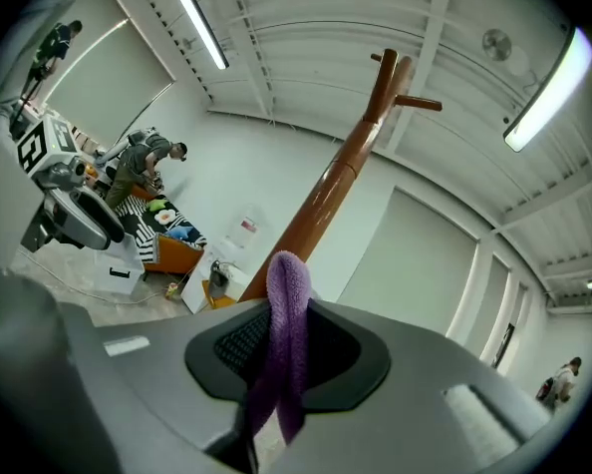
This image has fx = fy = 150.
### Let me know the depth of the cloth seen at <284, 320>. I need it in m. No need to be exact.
roughly 0.09 meters

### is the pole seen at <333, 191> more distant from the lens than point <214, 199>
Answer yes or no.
no

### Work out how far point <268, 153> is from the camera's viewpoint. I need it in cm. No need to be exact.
roughly 188 centimeters

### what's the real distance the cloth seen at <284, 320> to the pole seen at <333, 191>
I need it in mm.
roughly 110 millimeters

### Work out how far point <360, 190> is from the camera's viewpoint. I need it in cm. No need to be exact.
roughly 158 centimeters

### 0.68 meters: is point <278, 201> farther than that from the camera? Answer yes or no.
yes

